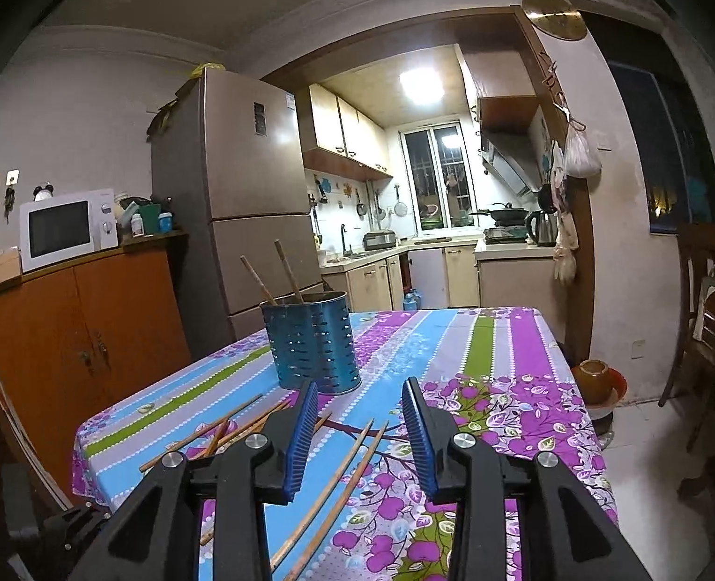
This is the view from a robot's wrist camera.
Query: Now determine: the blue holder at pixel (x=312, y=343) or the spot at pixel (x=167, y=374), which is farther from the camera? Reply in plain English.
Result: The spot at pixel (x=167, y=374) is further.
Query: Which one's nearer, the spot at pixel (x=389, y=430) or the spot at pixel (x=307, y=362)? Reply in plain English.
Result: Going with the spot at pixel (x=389, y=430).
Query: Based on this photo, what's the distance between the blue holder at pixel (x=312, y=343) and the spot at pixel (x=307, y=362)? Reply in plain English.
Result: Somewhere around 34 millimeters.
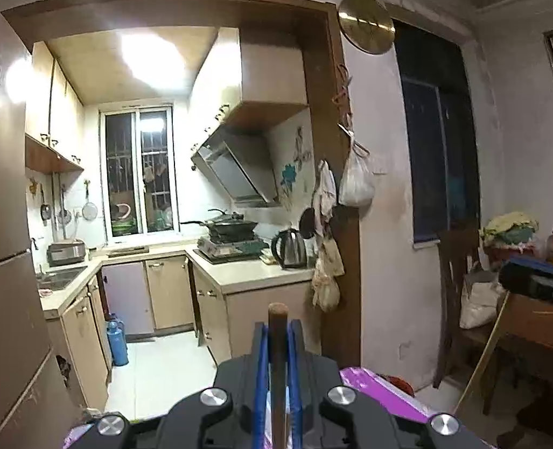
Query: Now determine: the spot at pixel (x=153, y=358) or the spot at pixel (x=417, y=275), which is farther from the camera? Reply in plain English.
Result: The spot at pixel (x=153, y=358) is further.
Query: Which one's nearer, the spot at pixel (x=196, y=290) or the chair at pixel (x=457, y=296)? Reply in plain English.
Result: Going with the chair at pixel (x=457, y=296).
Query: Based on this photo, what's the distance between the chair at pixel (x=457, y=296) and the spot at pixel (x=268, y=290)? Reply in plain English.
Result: Somewhere around 1089 millimeters.
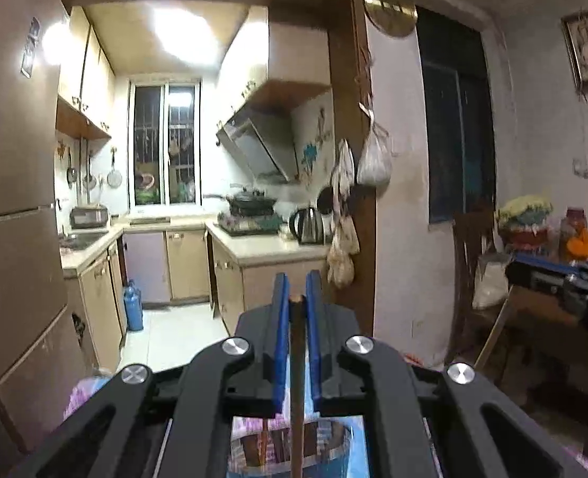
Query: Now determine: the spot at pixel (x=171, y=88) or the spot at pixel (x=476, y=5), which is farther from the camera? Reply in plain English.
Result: The spot at pixel (x=171, y=88) is further.
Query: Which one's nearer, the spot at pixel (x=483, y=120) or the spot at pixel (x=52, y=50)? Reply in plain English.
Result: Going with the spot at pixel (x=52, y=50).
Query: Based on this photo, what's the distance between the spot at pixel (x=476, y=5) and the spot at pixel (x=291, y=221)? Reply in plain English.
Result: Somewhere around 2028 millimeters.
